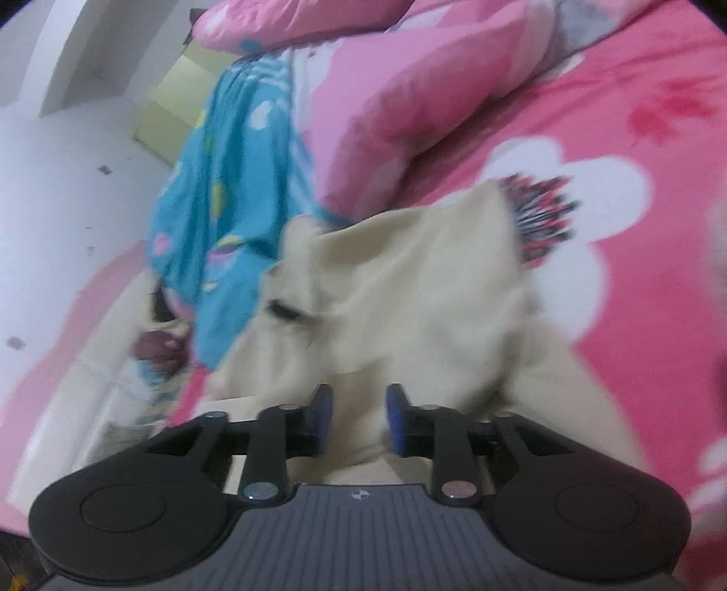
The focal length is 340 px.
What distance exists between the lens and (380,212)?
0.417 meters

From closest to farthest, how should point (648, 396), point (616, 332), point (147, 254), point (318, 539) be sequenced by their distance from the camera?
point (318, 539) → point (648, 396) → point (616, 332) → point (147, 254)

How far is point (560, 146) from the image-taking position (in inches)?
9.61

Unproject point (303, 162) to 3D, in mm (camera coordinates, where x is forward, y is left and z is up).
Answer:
(459, 86, 220)

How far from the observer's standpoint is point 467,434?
8.5cm

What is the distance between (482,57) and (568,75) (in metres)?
0.117

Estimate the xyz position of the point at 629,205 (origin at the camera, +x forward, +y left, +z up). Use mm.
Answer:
(161, -171, 69)

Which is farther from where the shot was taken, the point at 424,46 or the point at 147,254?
the point at 147,254

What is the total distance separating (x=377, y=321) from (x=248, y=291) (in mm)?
258

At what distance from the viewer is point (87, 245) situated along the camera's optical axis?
125.2cm

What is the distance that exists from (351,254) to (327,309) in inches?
2.44

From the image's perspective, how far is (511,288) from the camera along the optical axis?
0.623 feet

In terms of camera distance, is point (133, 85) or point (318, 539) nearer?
point (318, 539)

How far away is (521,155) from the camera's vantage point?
0.283 meters

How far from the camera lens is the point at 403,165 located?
38.2cm

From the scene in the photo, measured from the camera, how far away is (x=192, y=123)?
67.69 inches

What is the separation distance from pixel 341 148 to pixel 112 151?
2190 millimetres

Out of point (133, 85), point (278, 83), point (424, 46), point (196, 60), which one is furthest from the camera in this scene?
point (133, 85)

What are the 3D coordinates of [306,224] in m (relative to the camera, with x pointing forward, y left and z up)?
(0.357, 0.060, 0.096)

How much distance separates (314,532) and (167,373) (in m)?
1.254

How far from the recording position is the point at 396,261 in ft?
0.959

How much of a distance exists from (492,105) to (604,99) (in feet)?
0.576
